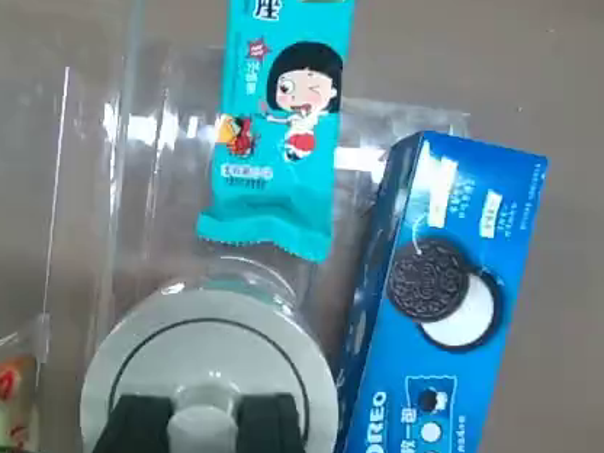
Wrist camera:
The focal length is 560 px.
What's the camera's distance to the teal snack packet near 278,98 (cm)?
21.3 cm.
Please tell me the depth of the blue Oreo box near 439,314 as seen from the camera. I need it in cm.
26.6 cm.
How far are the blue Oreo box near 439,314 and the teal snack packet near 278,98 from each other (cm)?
12.6 cm.
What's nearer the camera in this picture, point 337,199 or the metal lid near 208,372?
The metal lid near 208,372.
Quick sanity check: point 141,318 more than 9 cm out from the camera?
Yes.
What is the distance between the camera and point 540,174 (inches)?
10.7 in.
